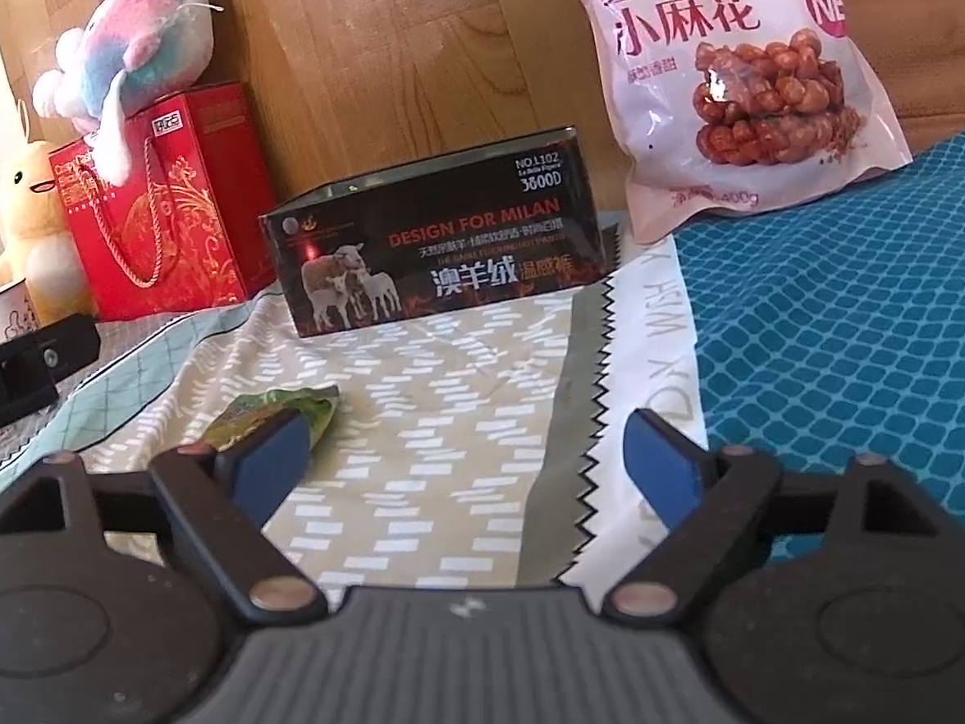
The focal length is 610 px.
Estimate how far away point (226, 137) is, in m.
0.527
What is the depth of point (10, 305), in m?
0.472
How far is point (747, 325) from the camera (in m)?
0.230
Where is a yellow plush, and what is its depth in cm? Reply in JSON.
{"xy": [38, 255], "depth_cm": 55.0}
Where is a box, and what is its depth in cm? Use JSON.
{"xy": [480, 226], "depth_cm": 35.0}
